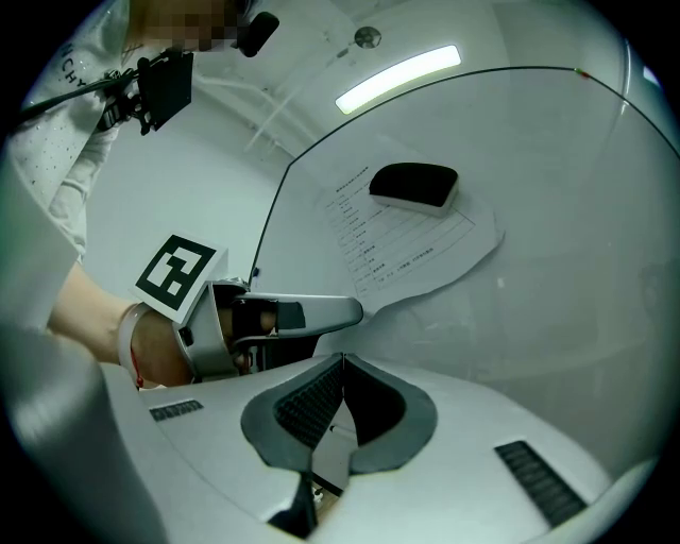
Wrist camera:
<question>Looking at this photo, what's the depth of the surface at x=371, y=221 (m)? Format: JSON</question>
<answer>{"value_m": 0.232}</answer>
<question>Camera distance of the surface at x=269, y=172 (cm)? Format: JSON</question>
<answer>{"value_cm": 174.5}</answer>
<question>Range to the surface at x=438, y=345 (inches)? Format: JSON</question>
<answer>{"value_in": 5.2}</answer>
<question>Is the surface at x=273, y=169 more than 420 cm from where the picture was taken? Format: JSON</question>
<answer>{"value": false}</answer>
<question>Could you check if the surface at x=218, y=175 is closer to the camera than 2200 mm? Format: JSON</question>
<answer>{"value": true}</answer>
